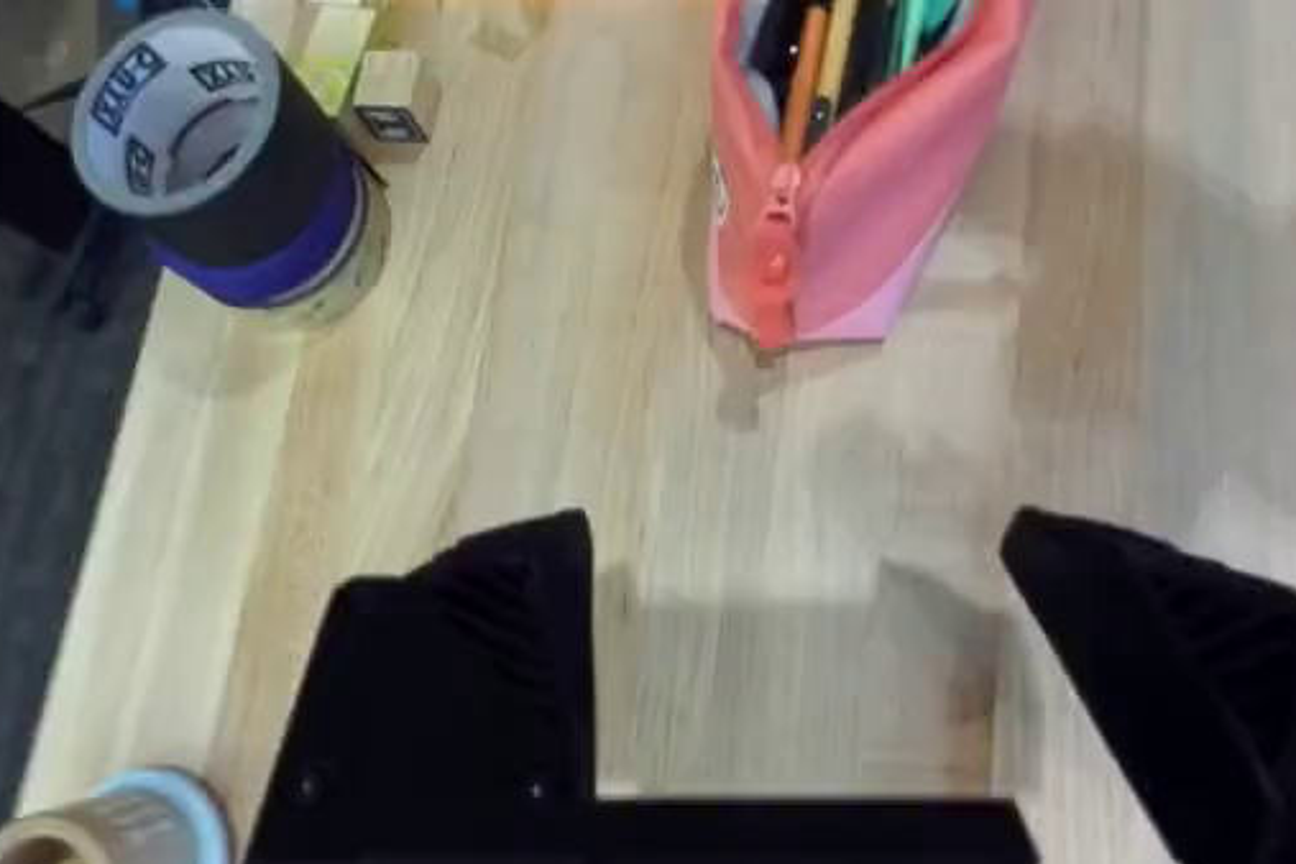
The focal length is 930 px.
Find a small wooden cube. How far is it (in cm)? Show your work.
Location: (400, 93)
Endpoints: (354, 97), (438, 97)
Apparent size = 438 - 354 = 84 px
Physical size: about 4.0 cm
Distance = focal length * physical size / apparent size = 930 * 4.0 / 84 = 44.3 cm
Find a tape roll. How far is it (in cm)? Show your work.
Location: (251, 205)
Endpoints: (145, 229), (310, 97)
Apparent size = sqrt((310 - 145)^2 + (229 - 97)^2) = 211 px
Physical size: about 8.6 cm
Distance = focal length * physical size / apparent size = 930 * 8.6 / 211 = 37.9 cm
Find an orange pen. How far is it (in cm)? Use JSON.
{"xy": [803, 85], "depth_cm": 37.8}
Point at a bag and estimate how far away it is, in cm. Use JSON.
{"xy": [826, 228], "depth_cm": 33.0}
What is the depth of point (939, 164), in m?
0.35
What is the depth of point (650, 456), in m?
0.40
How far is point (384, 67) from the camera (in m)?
0.44
